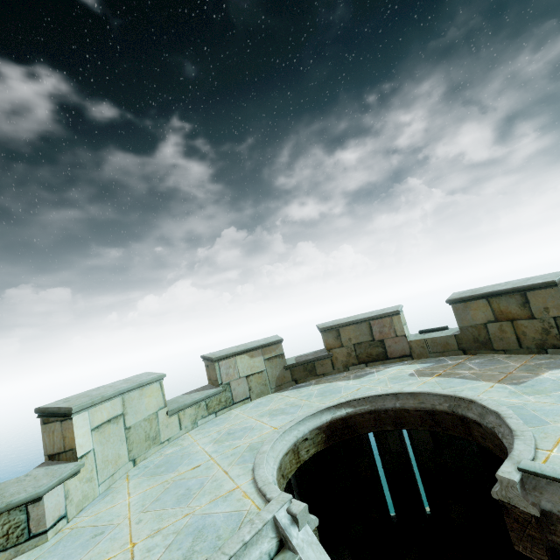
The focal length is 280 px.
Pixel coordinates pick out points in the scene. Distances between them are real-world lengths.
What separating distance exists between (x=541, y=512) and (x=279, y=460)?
312 centimetres

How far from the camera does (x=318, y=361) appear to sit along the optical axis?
850cm

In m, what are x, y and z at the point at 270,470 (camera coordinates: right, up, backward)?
(-0.13, -2.75, -4.04)

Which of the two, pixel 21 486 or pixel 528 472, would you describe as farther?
pixel 21 486

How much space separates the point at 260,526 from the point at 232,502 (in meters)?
0.80

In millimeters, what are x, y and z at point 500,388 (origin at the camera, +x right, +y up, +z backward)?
(3595, -1780, -4574)

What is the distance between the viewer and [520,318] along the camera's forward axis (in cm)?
594

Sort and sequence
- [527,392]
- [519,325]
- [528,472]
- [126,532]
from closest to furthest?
[528,472] < [126,532] < [527,392] < [519,325]

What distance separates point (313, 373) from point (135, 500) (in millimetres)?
5453

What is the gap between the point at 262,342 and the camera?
828cm

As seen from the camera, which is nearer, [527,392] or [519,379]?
[527,392]

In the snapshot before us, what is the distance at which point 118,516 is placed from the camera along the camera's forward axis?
362cm

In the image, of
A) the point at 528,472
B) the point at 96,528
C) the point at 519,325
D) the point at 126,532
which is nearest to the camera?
the point at 528,472

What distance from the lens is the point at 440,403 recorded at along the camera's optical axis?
4824 mm

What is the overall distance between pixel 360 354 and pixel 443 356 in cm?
217

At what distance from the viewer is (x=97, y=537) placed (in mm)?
3281

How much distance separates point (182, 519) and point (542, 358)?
22.2ft

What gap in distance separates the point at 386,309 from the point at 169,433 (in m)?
6.57

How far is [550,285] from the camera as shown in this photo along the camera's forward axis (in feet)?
17.4

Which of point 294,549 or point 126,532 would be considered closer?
point 294,549

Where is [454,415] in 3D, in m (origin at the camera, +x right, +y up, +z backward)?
(2.88, -2.23, -4.62)

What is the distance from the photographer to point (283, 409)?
6293 mm

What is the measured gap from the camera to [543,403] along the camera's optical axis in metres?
3.77
